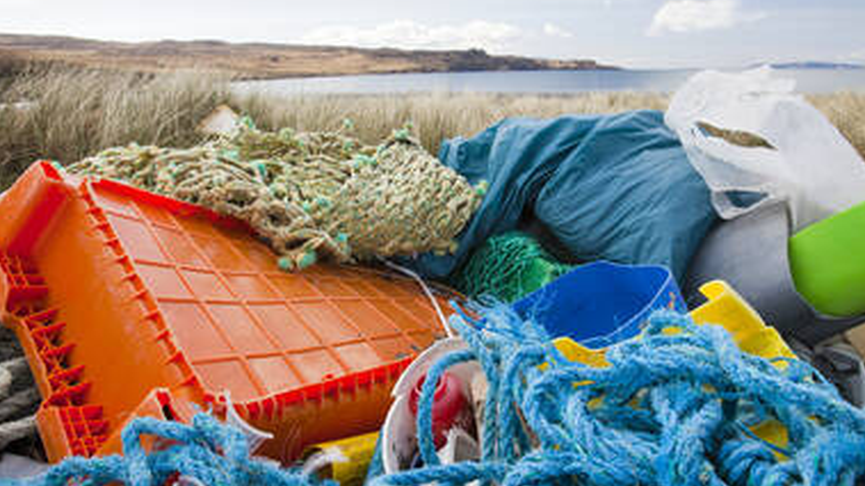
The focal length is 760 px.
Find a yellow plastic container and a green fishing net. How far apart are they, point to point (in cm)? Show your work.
Yellow plastic container: pixel (740, 334), depth ≈ 90.8 cm
Green fishing net: pixel (507, 268), depth ≈ 127.7 cm
Offset across the image ≈ 26.2 cm
Depth offset = 127.7 - 90.8 = 36.9 cm
Straight-line distance = sqrt(offset across the image^2 + depth offset^2) = sqrt(26.2^2 + 36.9^2) = 45.3 cm
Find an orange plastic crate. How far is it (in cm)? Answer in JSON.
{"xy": [183, 322], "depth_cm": 87.8}
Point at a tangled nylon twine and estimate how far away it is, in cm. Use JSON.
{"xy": [311, 190], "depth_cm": 121.1}
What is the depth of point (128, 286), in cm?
88.5
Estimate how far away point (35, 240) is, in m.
0.98
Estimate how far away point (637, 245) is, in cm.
124.5
